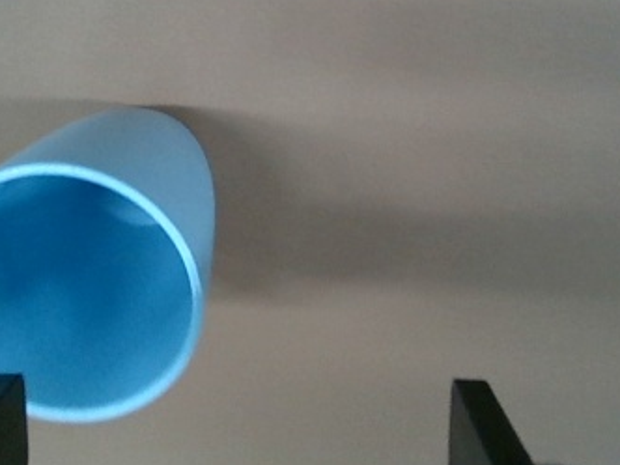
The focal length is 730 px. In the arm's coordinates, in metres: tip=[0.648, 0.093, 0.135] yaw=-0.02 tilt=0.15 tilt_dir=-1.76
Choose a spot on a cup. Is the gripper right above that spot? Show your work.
Cup: pixel (66, 264)
Going straight down, the gripper lands at: (270, 190)
Gap right in the picture ~ -0.075 m
Gap up in the picture ~ -0.015 m
Picture right, in the arm's axes = (cos(yaw), sin(yaw)) = (cos(-0.02), sin(-0.02)) = (1.000, -0.020)
Picture up, in the arm's axes = (-sin(yaw), cos(yaw)) = (0.020, 1.000)
Move = gap right * picture right + gap up * picture up = -0.075 * (1.000, -0.020) + (-0.015) * (0.020, 1.000) = (-0.075, -0.013) m
Goal = tip + move = (0.648, 0.093) + (-0.075, -0.013) = (0.573, 0.080) m
Length of the move = sqrt((-0.075)**2 + (-0.013)**2) = 0.076 m
Lined up (within 0.02 m)? 0.076 >= 0.02, so no
